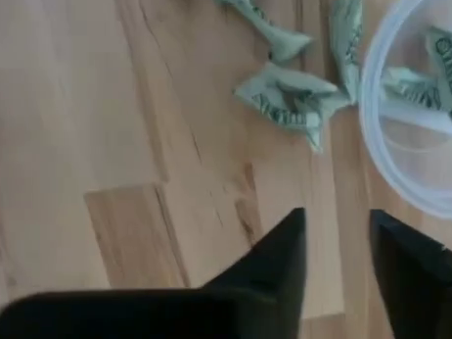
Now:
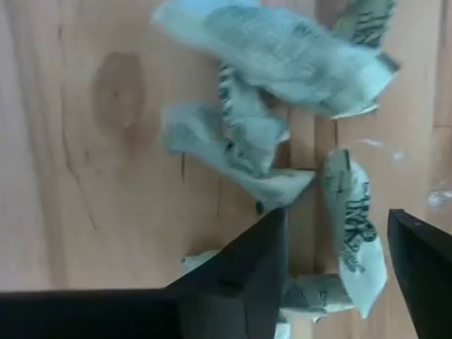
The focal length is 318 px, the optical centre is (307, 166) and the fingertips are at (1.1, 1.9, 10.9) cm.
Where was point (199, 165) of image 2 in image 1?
[236, 12]
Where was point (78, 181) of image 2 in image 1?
[157, 41]
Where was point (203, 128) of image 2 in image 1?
out of view
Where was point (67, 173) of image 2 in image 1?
[147, 33]
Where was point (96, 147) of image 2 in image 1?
[164, 8]
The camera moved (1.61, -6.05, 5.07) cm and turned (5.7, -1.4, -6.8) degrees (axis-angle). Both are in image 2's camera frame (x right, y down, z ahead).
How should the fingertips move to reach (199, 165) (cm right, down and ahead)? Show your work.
Match in image 1: (236, 12)
Lens distortion: small
Without the rotation = (236, 12) rotated by (-5.7, 1.4, 6.8) degrees = (263, 43)
Parallax in y = 43 - 165 = -122 px
Pixels from centre = 43 - 166 = -123 px
Depth = (focal length × move down - pixels from centre × move ahead) / parallax = (318 × (-6.05) - (-123) × 5.07) / (-122) = (-1923.9 - (-623.61)) / (-122) = -1300.29 / (-122) = 10.7 cm
Right of the camera = (x - centre x) × depth / focal length = (199 - 307) × 10.7 / 318 = -3.6 cm
Down from the camera = (y - centre y) × depth / focal length = (165 - 166) × 10.7 / 318 = 0.0 cm
Offset = (right, down, depth) - fingertips = (-3.6, 0.0, 10.7) - (1.1, 1.9, 10.9) = (-4.7, -1.9, -0.2) cm
If I closed now, would that point be between the fingertips? no
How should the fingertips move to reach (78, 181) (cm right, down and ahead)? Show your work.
Match in image 1: (157, 41)
Lens distortion: small
Without the rotation = (157, 41) rotated by (-5.7, 1.4, 6.8) degrees = (185, 62)
Parallax in y = 62 - 181 = -119 px
Pixels from centre = 62 - 166 = -104 px
Depth = (focal length × move down - pixels from centre × move ahead) / parallax = (318 × (-6.05) - (-104) × 5.07) / (-119) = (-1923.9 - (-527.28)) / (-119) = -1396.62 / (-119) = 11.7 cm
Right of the camera = (x - centre x) × depth / focal length = (78 - 307) × 11.7 / 318 = -8.4 cm
Down from the camera = (y - centre y) × depth / focal length = (181 - 166) × 11.7 / 318 = 0.6 cm
Offset = (right, down, depth) - fingertips = (-8.4, 0.6, 11.7) - (1.1, 1.9, 10.9) = (-9.5, -1.3, 0.8) cm
If I closed now, would that point be between the fingertips? no
